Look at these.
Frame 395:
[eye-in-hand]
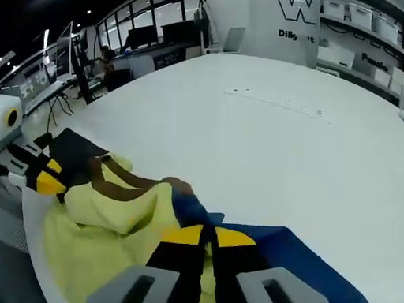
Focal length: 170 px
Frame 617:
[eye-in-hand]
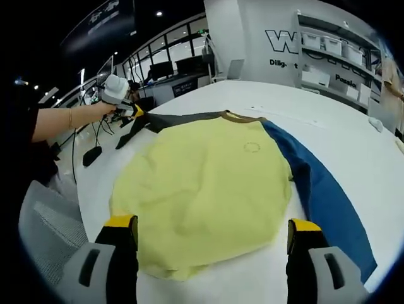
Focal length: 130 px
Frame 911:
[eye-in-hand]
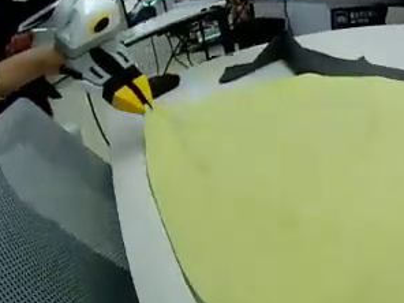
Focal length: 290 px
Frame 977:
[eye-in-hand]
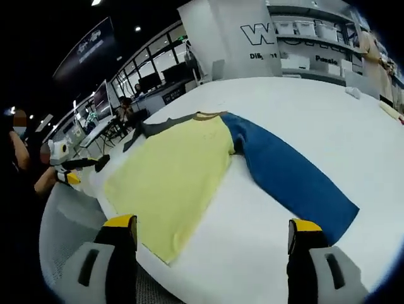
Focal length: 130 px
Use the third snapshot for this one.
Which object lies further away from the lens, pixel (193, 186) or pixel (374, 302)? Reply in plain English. pixel (193, 186)
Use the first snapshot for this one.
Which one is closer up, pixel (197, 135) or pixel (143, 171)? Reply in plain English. The nearer one is pixel (143, 171).
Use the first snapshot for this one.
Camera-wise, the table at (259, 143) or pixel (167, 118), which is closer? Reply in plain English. The table at (259, 143), I think.
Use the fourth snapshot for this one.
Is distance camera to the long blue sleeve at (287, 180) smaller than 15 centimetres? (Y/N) N
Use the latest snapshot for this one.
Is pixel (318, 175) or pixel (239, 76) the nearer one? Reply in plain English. That would be pixel (318, 175).
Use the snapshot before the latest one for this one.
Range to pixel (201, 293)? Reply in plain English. 17.0 centimetres.
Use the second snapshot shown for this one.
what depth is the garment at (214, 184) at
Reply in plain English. About 20.7 centimetres from the camera.
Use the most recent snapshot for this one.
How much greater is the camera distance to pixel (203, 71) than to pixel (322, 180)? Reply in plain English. It's 203.0 centimetres farther away.
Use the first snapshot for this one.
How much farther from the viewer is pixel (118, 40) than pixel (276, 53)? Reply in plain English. Around 208.1 centimetres deeper.
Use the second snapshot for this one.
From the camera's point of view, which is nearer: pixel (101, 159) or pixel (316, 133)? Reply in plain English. Pixel (316, 133), by the look of it.
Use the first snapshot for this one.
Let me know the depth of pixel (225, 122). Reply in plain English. The camera is 31.0 centimetres from pixel (225, 122).
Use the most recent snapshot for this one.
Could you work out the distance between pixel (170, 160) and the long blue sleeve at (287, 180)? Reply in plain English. Around 26.3 centimetres, point to point.
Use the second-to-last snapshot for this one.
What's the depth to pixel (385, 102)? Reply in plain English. It's about 30.0 centimetres away.
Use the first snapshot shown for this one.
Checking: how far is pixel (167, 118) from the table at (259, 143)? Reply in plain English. 19.5 centimetres
